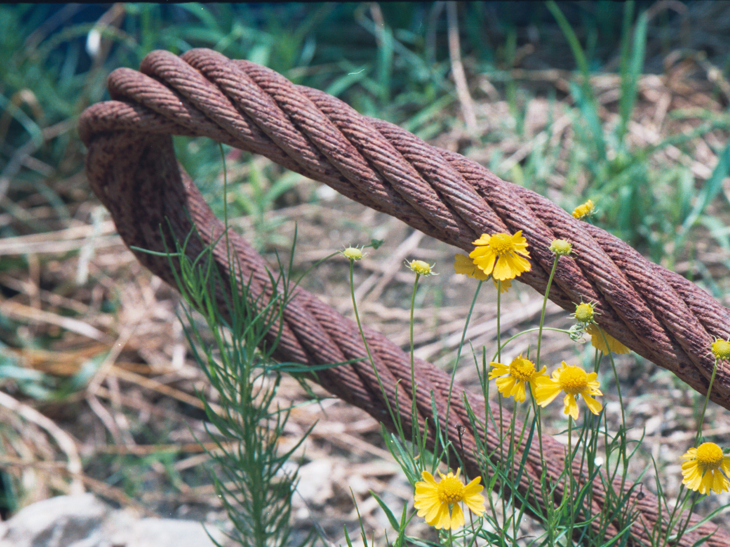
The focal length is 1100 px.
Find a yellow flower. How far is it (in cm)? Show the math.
Pixel: (447, 499)
Edge pixels: (415, 500), (483, 499)
Apparent size = √((483 − 415)² + (500 − 499)²) = 68 px
Actual size ≈ 2.4 cm
Distance = focal length × actual size ÷ apparent size = 1100 × 2.4 ÷ 68 = 38.8 cm
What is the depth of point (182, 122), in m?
0.44
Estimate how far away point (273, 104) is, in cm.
42.3
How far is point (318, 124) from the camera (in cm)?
41.8
